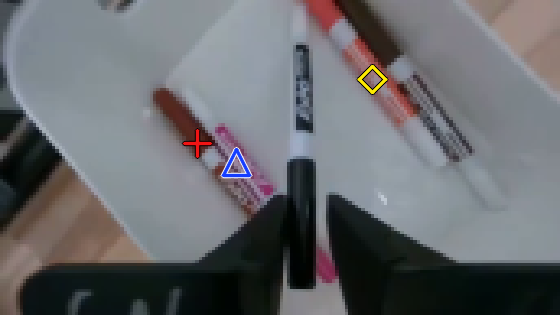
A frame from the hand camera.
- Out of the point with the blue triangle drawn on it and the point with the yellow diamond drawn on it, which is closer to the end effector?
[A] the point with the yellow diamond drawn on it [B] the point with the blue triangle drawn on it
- B
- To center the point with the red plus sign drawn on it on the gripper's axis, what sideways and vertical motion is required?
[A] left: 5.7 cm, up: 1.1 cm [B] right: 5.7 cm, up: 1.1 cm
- A
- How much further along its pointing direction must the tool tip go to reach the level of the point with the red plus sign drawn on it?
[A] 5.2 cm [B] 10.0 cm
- A
